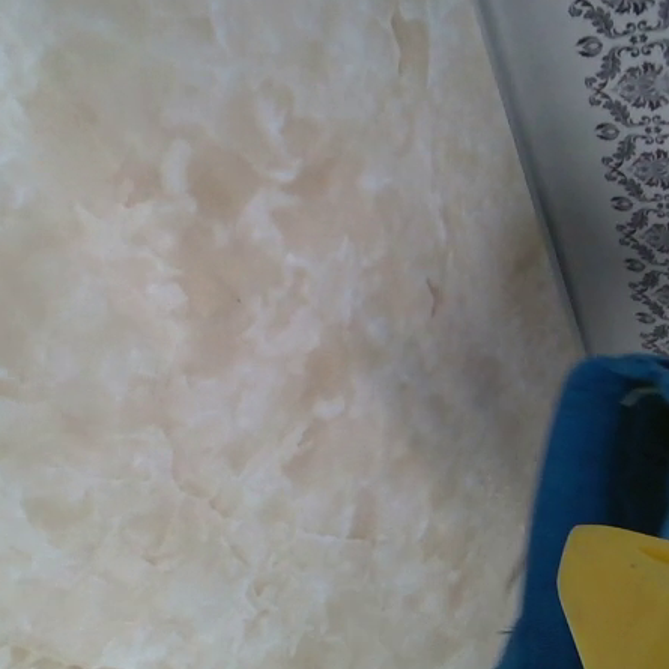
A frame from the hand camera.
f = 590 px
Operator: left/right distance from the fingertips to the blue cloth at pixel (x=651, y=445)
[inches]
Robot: Right 6.7 inches
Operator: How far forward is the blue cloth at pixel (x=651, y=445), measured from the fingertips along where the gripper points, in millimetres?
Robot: 144 millimetres
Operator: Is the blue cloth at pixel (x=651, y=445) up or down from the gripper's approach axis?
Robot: Down
